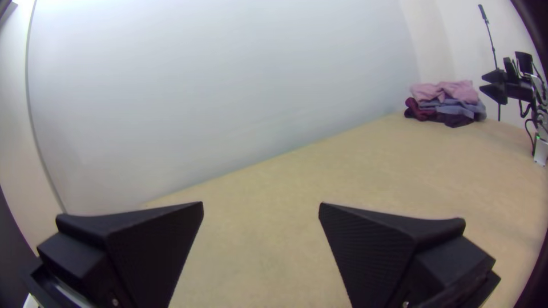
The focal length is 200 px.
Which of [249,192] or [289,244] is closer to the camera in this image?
[289,244]

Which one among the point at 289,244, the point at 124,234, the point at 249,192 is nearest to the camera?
the point at 124,234

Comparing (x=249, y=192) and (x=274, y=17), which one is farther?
(x=274, y=17)

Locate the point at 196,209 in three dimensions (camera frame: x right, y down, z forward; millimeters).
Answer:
(-34, 27, 97)

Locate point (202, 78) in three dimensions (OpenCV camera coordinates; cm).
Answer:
(-16.5, -22.5, 51.2)

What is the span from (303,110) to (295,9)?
1.208 ft

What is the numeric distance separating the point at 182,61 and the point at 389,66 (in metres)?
0.89

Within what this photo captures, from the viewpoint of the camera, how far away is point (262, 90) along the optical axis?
57.7 cm

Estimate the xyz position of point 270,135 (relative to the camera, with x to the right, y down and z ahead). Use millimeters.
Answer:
(32, -71, 620)

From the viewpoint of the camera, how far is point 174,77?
48.5cm

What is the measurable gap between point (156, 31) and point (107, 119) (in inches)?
11.64

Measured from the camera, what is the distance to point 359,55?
655 mm

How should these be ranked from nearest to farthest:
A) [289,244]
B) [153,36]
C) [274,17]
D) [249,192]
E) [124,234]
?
[124,234] < [289,244] < [249,192] < [153,36] < [274,17]

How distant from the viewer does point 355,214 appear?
0.234 feet

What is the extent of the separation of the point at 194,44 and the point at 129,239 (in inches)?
22.53

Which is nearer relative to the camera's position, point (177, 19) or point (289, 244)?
point (289, 244)

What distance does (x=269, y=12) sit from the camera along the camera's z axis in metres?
0.51

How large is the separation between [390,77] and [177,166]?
98.2cm

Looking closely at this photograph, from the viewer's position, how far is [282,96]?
601 mm

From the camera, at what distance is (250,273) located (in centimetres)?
19.7

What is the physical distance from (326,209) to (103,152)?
24.98 inches

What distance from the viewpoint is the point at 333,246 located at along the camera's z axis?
0.09 meters

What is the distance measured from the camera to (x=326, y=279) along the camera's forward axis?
0.542ft
